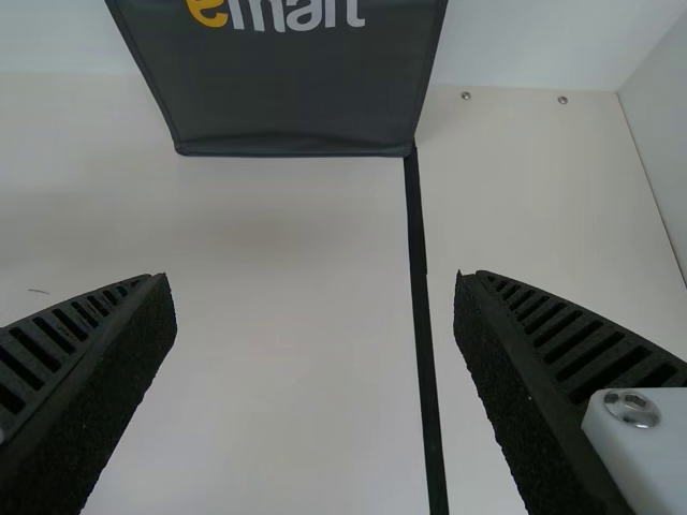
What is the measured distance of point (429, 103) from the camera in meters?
0.581

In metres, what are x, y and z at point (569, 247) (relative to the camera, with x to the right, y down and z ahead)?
(0.266, -0.012, 0.496)

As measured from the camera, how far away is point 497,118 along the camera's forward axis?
576 millimetres

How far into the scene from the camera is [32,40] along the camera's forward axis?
52.9 centimetres

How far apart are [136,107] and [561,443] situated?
0.621 meters

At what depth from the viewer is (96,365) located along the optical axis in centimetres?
7.8

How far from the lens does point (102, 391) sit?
0.080 meters

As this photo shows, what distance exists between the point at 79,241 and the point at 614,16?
0.685 metres

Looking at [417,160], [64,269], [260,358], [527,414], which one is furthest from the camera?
[417,160]

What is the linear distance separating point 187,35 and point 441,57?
0.337 meters

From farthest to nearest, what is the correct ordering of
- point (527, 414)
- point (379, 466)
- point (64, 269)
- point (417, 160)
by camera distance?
1. point (417, 160)
2. point (64, 269)
3. point (379, 466)
4. point (527, 414)

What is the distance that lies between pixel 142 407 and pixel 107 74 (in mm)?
453

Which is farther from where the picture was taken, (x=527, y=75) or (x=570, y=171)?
(x=527, y=75)

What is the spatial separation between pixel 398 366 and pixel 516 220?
0.232 meters

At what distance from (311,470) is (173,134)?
40.3 centimetres

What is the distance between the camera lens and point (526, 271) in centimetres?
47.9

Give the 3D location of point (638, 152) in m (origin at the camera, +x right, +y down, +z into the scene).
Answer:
(0.397, -0.141, 0.563)

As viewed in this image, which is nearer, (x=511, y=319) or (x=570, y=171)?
(x=511, y=319)

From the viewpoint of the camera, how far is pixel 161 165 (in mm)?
516

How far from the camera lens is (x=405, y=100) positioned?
17.99 inches

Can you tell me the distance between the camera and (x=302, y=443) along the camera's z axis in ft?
1.288

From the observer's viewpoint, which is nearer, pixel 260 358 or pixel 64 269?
pixel 260 358

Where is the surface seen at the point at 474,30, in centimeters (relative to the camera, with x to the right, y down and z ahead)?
(16.3, -28.3, 52.2)
